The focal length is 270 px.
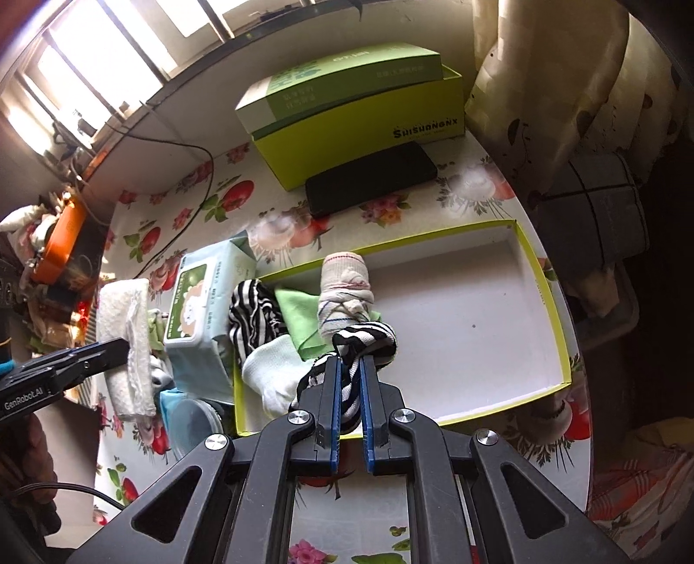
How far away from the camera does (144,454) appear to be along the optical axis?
26.4cm

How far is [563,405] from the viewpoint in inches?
6.22

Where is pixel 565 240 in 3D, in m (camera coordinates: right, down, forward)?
(0.417, -0.104, 0.373)

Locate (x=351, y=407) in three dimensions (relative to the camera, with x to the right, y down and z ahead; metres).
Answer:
(0.002, 0.050, 0.111)

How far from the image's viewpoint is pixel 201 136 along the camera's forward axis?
40.4cm

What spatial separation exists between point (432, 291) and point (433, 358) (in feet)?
0.199

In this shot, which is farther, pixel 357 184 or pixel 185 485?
pixel 357 184

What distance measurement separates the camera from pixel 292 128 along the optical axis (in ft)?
0.876

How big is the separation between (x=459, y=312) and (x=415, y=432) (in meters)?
0.169

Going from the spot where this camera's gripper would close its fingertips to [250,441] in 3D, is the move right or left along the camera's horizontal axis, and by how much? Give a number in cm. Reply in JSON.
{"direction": "left", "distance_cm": 3.1}

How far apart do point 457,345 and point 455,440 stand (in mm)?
153

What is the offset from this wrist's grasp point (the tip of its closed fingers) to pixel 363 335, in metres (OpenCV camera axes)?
(0.007, -0.018, -0.005)

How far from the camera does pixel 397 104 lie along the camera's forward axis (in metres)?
0.257

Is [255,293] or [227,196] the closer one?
[255,293]

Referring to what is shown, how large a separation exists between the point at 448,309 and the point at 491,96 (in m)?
0.290

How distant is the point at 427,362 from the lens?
0.211 m

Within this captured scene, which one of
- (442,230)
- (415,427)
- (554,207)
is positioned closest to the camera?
(415,427)

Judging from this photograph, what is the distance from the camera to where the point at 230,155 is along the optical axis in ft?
1.497

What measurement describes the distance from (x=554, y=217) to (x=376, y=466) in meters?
0.532

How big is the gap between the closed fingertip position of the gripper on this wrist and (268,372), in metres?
0.108

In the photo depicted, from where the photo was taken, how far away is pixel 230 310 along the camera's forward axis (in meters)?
0.229

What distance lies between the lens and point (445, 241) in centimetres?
22.8

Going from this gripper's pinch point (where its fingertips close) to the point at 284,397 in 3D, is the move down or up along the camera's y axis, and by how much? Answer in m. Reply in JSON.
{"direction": "down", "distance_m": 0.044}

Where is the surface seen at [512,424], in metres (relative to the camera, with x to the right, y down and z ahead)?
(0.138, 0.107, 0.171)

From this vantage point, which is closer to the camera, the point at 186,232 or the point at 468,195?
the point at 468,195

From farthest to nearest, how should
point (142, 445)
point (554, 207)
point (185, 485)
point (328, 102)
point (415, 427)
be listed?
1. point (554, 207)
2. point (142, 445)
3. point (328, 102)
4. point (415, 427)
5. point (185, 485)

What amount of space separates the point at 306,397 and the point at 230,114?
51.0 cm
